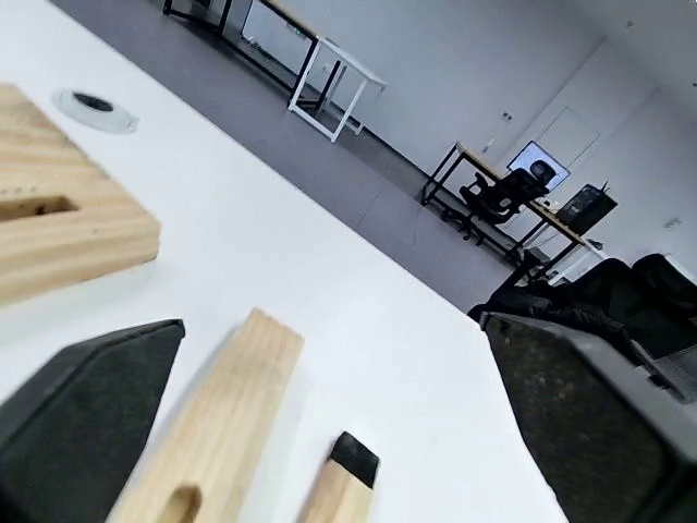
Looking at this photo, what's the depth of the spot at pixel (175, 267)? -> about 8.2 in
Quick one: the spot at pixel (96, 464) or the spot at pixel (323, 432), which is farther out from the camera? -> the spot at pixel (323, 432)
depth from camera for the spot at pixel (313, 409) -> about 7.6 in
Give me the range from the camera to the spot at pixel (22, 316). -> about 5.7 in
